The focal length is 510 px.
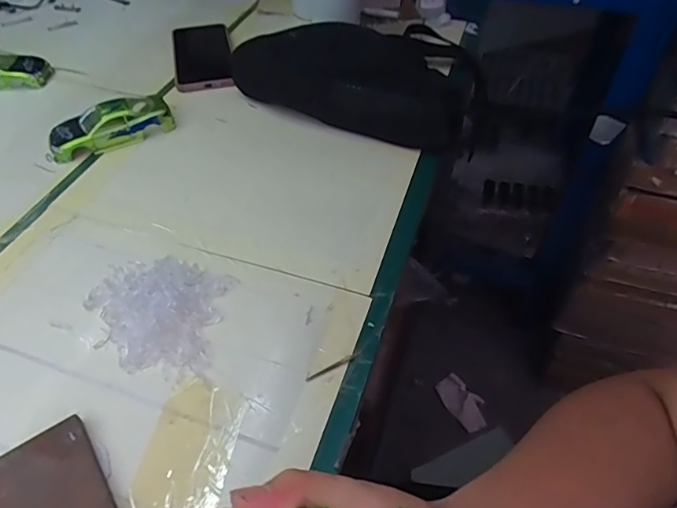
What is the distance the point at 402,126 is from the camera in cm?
51.1

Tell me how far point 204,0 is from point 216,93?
0.981 ft

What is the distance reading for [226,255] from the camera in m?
0.431

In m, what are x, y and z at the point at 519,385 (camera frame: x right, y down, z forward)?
(0.407, 0.297, 1.192)

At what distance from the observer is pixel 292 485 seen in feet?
0.662

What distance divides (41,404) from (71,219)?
0.185 metres

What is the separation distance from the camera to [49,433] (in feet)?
1.040

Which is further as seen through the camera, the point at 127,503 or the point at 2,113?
the point at 2,113

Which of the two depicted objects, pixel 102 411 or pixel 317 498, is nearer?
pixel 317 498

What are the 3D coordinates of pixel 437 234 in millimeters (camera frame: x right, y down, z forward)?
(220, -44, 1155)

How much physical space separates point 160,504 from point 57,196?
0.322 m

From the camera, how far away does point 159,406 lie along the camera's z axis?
343 mm

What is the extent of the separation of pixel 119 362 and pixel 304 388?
134 mm

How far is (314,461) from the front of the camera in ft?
1.054

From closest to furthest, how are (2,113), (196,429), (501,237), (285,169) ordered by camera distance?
(196,429), (285,169), (2,113), (501,237)

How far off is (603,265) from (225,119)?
2.369 ft

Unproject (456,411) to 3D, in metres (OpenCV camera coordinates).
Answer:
(0.259, 0.348, 1.159)

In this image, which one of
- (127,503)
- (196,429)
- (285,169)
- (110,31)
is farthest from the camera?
(110,31)

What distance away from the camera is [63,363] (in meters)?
0.362

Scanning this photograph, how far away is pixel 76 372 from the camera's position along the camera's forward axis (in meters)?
0.358

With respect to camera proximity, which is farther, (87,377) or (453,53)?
(453,53)

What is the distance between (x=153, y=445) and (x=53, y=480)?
5.8cm

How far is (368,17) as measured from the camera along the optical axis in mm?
723
